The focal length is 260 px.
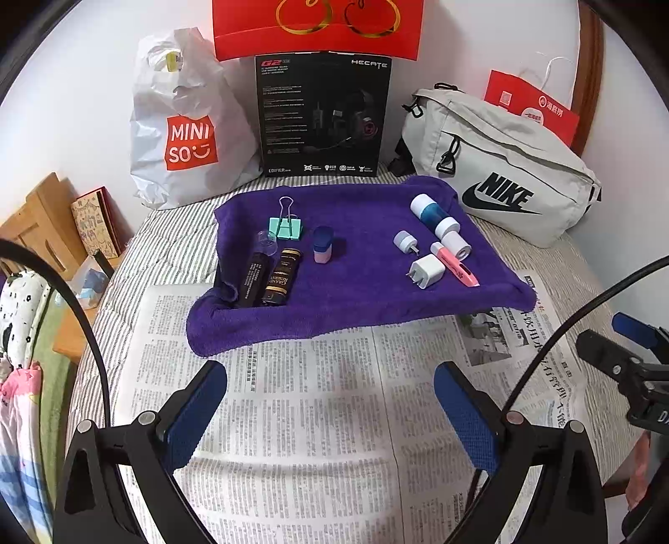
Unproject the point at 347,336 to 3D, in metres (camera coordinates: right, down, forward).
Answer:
(0.017, 0.045, 0.247)

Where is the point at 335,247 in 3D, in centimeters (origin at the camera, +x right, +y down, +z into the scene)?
(0.6, -5.4, 31.6)

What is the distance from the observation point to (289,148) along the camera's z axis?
0.391 meters

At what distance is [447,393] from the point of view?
0.308 feet

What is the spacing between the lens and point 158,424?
0.061m

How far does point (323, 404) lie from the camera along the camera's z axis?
20.4 cm

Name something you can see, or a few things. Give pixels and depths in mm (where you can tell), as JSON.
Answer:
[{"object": "black headset box", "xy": [323, 116], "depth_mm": 347}, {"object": "mint binder clip", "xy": [286, 225], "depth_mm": 317}, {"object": "white plug", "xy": [426, 272], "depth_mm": 261}, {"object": "pink-and-blue sharpener", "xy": [322, 246], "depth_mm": 273}, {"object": "round adapter", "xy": [405, 242], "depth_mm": 298}, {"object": "purple towel", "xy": [360, 293]}]

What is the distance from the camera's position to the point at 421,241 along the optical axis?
32.8cm

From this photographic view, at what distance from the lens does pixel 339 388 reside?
8.42 inches

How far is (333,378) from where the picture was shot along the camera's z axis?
0.722ft

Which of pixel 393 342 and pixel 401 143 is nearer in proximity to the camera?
pixel 393 342

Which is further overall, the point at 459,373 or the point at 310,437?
the point at 310,437

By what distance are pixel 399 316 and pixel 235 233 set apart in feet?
0.703

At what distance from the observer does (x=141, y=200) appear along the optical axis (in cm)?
35.7

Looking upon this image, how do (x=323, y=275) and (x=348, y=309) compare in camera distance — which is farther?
(x=323, y=275)

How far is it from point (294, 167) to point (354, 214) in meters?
0.162

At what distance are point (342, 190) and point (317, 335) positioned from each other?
218 millimetres

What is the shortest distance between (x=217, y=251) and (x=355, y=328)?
0.170 m
